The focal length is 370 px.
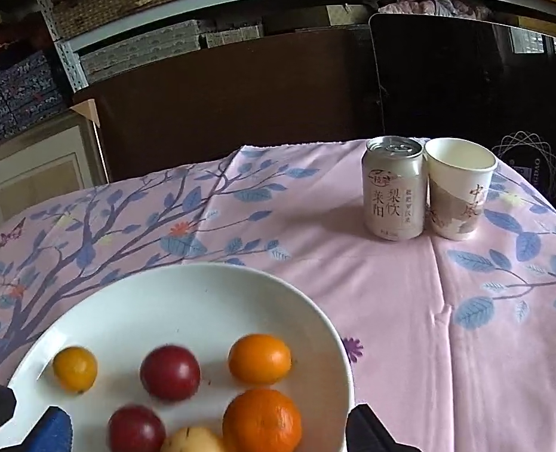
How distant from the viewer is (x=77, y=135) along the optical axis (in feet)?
3.458

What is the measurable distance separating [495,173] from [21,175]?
1366mm

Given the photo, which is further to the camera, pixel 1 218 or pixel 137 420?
pixel 1 218

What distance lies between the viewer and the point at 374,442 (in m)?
0.087

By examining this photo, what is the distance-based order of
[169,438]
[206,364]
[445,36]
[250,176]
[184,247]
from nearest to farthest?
1. [169,438]
2. [206,364]
3. [184,247]
4. [250,176]
5. [445,36]

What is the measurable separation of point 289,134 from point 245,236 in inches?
30.47

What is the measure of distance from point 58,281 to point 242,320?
0.251m

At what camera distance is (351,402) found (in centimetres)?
18.5

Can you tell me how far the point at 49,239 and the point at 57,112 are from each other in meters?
0.894

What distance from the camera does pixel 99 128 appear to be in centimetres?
107.2

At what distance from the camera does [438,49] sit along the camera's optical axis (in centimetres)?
87.5

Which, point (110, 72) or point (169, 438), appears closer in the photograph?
point (169, 438)

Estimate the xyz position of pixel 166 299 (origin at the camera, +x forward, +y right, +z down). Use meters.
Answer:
(0.300, -0.095, 0.062)

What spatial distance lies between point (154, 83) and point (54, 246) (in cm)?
75.9

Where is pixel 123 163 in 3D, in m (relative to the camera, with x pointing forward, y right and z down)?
(1.145, -0.501, -0.226)

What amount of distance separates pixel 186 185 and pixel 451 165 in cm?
34.4

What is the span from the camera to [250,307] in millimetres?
283

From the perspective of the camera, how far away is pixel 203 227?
41.9 cm

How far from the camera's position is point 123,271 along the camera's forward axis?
1.250 ft

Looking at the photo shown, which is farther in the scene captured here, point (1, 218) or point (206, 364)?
point (1, 218)

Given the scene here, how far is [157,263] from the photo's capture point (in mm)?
380

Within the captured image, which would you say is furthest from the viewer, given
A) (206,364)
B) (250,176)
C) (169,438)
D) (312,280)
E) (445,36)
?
(445,36)

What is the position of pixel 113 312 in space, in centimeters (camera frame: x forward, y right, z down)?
(28.9, -14.2, 7.2)
